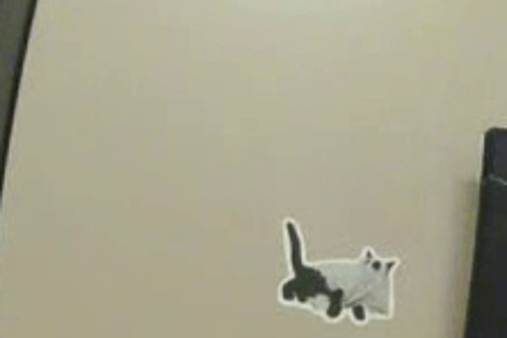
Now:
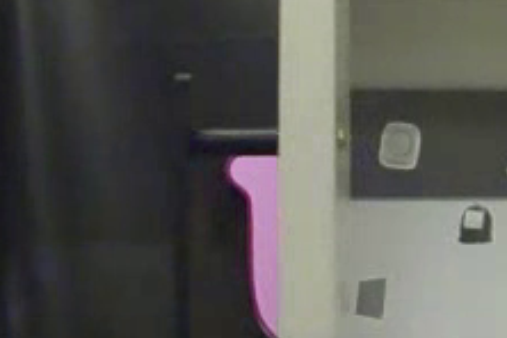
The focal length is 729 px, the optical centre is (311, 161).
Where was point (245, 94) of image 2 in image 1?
hidden
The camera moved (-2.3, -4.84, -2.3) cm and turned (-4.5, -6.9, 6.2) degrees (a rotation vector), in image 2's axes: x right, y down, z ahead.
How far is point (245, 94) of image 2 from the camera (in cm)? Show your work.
Match in image 1: hidden, so can't triangulate
Estimated depth ~ 48.2 cm
